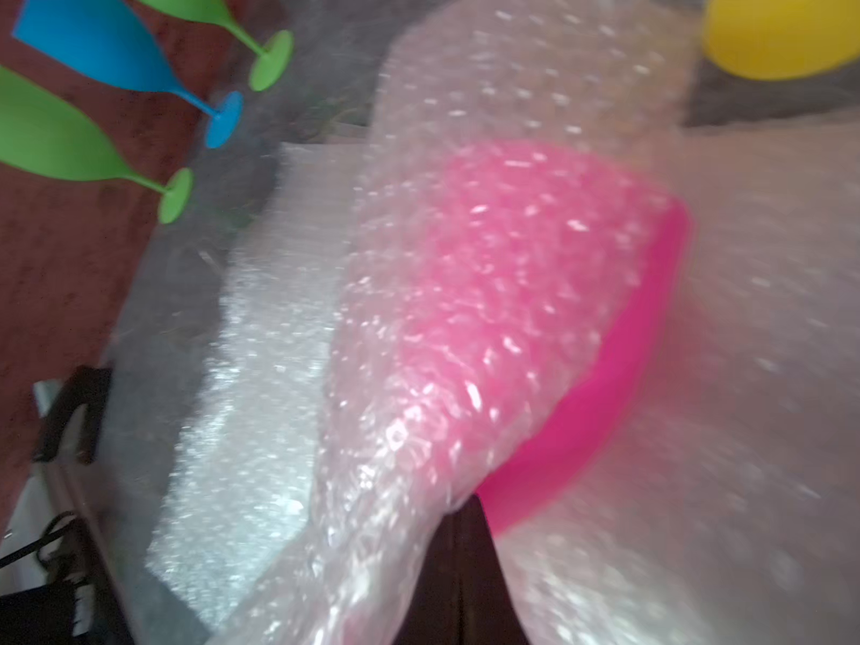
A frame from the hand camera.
[request] how far ahead along the gripper direction is the bubble sheet located at 236,502
A. 15.7 cm B. 8.7 cm
[reply] B.
[request] Would lining up on the bubble sheet located at 236,502 mean heading right?
A. No B. Yes
[reply] A.
